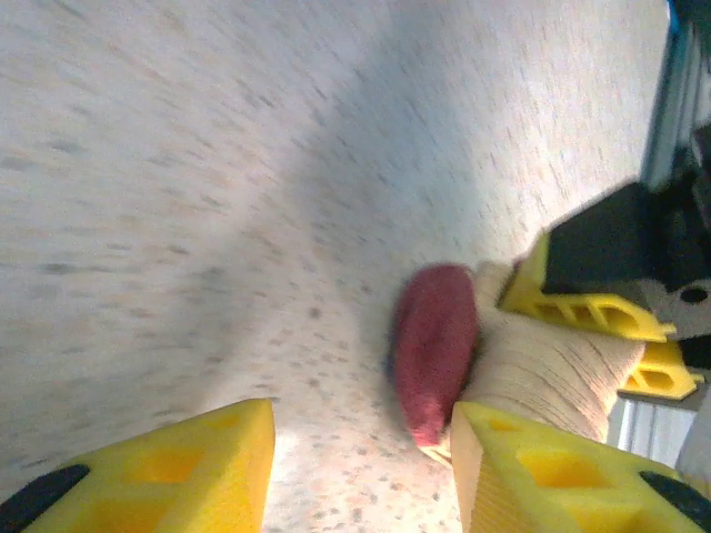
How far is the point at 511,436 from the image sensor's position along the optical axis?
0.073 m

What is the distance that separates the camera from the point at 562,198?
26.7 cm

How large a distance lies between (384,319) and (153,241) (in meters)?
0.086

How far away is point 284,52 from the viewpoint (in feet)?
0.501

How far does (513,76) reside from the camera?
25.0 centimetres

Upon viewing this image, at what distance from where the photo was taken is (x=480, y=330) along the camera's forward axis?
0.161 meters

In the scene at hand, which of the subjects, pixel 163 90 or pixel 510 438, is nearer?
pixel 510 438

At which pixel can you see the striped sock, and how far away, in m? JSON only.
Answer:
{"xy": [433, 350], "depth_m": 0.150}

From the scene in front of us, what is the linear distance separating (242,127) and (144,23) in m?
0.039

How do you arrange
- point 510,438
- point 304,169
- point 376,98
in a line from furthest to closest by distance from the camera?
point 376,98 → point 304,169 → point 510,438

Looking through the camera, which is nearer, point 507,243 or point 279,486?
point 279,486

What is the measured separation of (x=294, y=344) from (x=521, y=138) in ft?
0.604

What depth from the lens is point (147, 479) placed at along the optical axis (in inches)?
2.62

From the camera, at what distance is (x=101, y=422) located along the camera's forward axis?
0.346 feet

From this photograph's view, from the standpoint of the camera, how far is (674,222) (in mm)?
133

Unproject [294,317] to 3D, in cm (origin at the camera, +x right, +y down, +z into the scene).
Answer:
(-2.0, 1.7, 14.2)

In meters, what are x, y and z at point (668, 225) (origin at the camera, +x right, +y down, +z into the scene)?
(0.099, -0.013, 0.135)

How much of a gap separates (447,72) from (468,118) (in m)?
0.024
